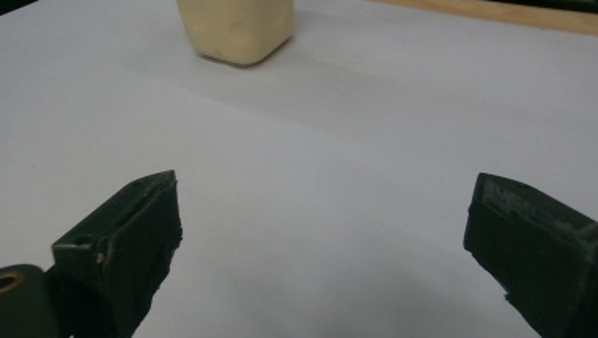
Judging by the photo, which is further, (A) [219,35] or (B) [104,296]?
(A) [219,35]

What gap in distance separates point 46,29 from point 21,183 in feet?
0.899

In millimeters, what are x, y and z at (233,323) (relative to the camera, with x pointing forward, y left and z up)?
(156, 30, -71)

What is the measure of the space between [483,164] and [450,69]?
4.17 inches

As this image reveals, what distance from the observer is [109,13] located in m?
0.417

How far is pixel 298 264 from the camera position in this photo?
17.4 cm

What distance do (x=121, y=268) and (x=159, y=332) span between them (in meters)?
0.110

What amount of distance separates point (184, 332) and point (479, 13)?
1.335 ft

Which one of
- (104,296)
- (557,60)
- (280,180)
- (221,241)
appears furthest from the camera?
(557,60)

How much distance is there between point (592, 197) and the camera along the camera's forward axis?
190mm

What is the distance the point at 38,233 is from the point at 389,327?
0.202 meters

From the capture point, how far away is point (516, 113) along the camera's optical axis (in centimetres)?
24.0

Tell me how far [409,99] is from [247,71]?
140 millimetres

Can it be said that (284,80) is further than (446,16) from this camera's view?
No

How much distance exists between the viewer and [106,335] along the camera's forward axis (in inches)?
2.50

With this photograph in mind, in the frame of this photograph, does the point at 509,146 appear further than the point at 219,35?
No

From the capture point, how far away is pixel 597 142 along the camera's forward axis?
8.59 inches

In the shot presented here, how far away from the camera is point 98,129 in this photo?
0.851 feet

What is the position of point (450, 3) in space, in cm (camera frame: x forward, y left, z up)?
(39.7, -17.4, 19.0)

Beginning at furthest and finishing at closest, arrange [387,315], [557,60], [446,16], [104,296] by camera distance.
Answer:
[446,16] → [557,60] → [387,315] → [104,296]

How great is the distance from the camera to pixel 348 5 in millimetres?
381

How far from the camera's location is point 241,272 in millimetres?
172

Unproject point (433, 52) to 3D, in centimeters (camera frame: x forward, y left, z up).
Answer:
(30.3, -11.8, 10.2)
